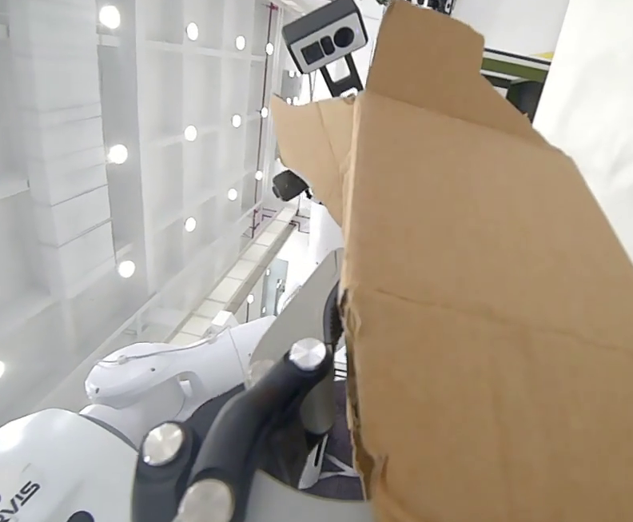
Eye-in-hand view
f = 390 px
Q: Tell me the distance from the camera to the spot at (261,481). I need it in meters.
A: about 0.06 m
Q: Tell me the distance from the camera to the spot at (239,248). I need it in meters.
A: about 6.95 m
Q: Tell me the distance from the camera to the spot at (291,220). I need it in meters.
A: about 6.66 m
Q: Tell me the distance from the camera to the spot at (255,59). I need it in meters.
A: about 6.66 m
